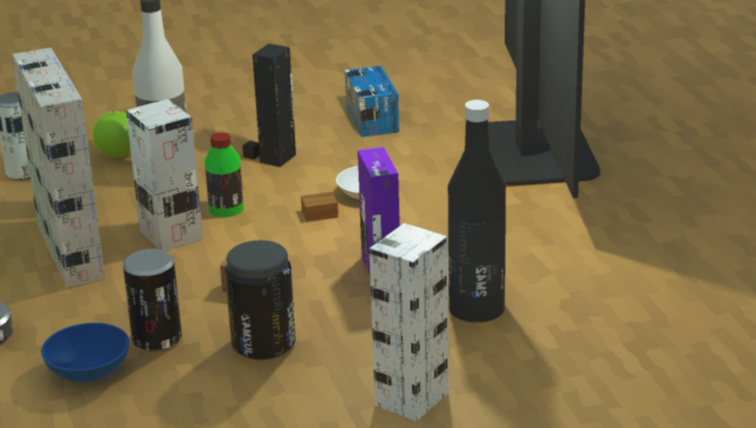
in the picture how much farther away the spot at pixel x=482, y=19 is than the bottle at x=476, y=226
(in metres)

1.04m

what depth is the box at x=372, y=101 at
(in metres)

2.59m

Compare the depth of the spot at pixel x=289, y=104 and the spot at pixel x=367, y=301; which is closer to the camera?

the spot at pixel x=367, y=301

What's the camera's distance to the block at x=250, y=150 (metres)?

2.55m

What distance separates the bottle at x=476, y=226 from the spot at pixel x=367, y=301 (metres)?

0.22m

